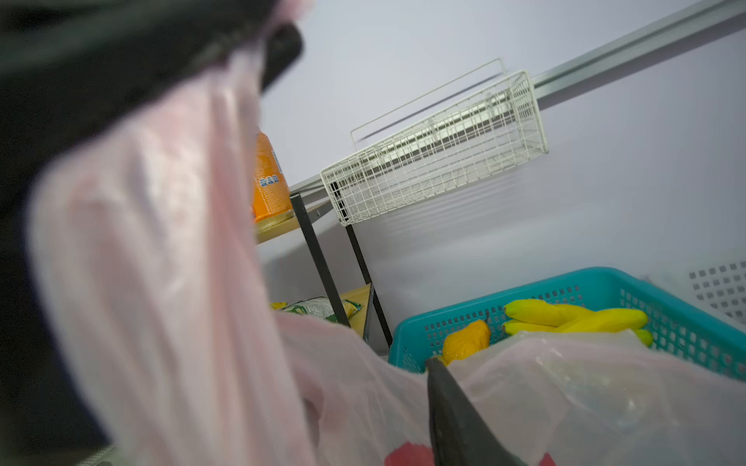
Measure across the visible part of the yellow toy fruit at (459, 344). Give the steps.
Real size ≈ 8.2 cm
Edge pixels: (442, 353), (489, 330)
Size in the image = √((489 − 442)² + (353 − 330)²) = 52 px
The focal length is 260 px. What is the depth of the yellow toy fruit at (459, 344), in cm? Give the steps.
Distance = focal length × real size / size in the image = 260 × 8.2 / 52 = 41.0 cm
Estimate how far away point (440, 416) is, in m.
0.08
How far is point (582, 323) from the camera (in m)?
0.34
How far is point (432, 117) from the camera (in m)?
0.44
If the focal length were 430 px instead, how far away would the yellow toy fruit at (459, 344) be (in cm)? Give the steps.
Distance = focal length × real size / size in the image = 430 × 8.2 / 52 = 67.8 cm
